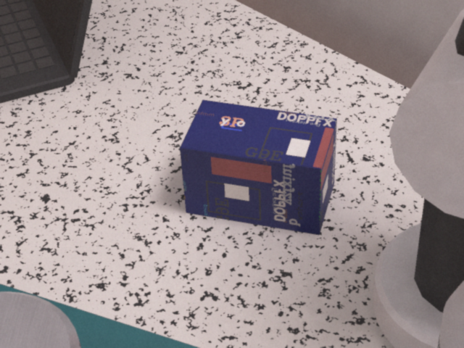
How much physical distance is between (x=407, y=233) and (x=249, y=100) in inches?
9.96

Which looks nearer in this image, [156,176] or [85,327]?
[85,327]

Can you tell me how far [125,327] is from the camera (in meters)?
0.50

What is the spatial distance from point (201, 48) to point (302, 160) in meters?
0.29

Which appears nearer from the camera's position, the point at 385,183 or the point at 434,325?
the point at 434,325

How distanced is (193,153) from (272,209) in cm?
8.1

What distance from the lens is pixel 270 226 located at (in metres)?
0.83

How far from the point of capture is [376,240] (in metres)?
0.82

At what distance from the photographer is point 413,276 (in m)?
0.74

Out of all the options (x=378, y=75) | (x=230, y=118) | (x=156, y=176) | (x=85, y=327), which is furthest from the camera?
(x=378, y=75)

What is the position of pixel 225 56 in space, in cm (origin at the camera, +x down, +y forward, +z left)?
(-12.1, 101.9, 0.7)

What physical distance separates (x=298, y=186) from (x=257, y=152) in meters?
0.04

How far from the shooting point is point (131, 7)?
1.09 meters

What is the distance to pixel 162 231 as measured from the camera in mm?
835

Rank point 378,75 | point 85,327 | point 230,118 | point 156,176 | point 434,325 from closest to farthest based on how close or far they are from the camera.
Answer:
1. point 85,327
2. point 434,325
3. point 230,118
4. point 156,176
5. point 378,75

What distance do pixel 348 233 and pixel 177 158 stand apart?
17.7 centimetres

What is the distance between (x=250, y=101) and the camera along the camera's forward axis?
37.87 inches

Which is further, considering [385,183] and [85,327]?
[385,183]

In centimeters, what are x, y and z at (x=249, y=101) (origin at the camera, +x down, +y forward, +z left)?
(-7.0, 96.1, -1.6)

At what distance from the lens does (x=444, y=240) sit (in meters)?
0.67

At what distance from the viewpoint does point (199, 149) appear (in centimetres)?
79.6

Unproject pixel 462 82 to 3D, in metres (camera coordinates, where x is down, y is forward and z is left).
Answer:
(-0.052, 0.560, -0.130)

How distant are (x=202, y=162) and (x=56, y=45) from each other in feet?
0.95
